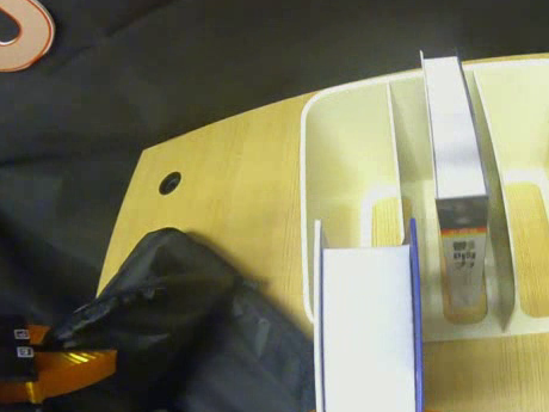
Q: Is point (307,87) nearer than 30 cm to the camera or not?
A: Nope
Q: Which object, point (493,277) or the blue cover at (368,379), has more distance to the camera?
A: Point (493,277) is further away.
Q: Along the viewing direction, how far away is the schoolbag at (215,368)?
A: 44 cm or so.
